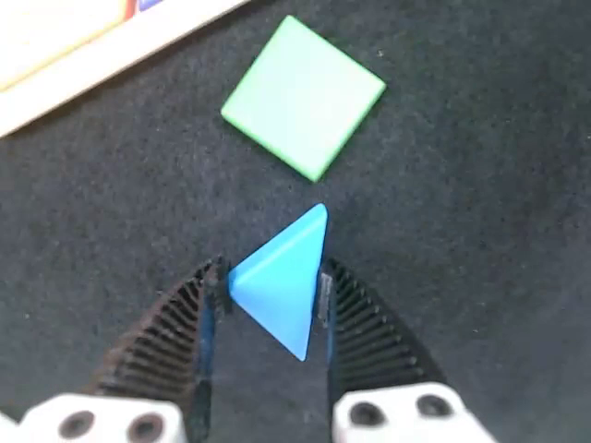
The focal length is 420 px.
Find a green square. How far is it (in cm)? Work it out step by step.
Pixel: (305, 96)
Opposite edges: (267, 148), (337, 49)
Size in the image = √((337 - 267)² + (148 - 49)²) = 121 px
Real size ≈ 4.1 cm
Depth = focal length · real size / size in the image = 420 · 4.1 / 121 = 14.2 cm
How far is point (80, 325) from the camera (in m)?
0.184
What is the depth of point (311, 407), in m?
0.216
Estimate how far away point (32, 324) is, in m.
0.181
